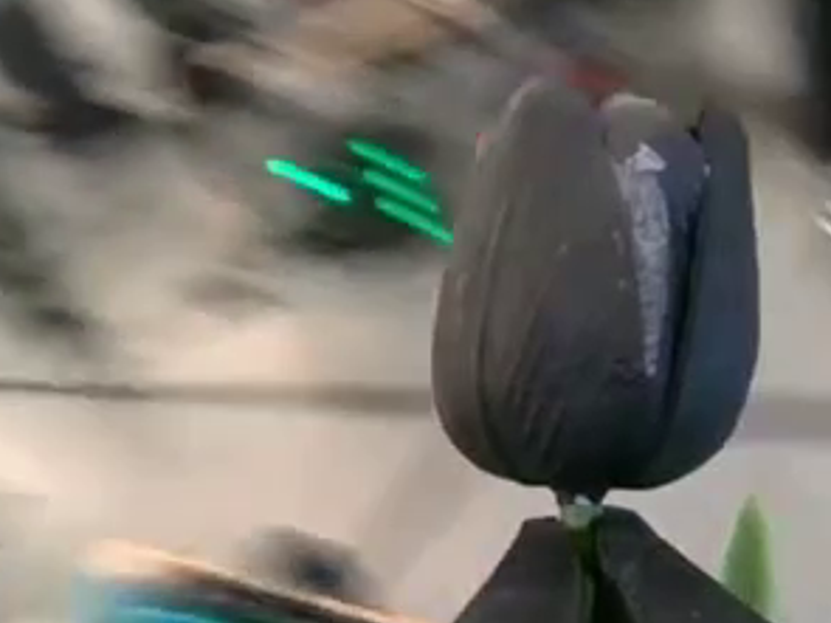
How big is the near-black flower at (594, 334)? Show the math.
Actual span ≈ 4.5 cm
Edges: (568, 493), (634, 101)
Span in the image = √((634 − 568)² + (493 − 101)²) = 398 px
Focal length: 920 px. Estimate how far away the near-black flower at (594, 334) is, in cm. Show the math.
Depth = focal length × actual span / span in the image = 920 × 4.5 / 398 = 10.4 cm
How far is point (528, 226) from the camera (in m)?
0.099
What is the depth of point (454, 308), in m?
0.105
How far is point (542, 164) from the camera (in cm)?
10.0
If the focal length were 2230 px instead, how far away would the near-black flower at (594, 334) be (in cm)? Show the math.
Depth = focal length × actual span / span in the image = 2230 × 4.5 / 398 = 25.2 cm
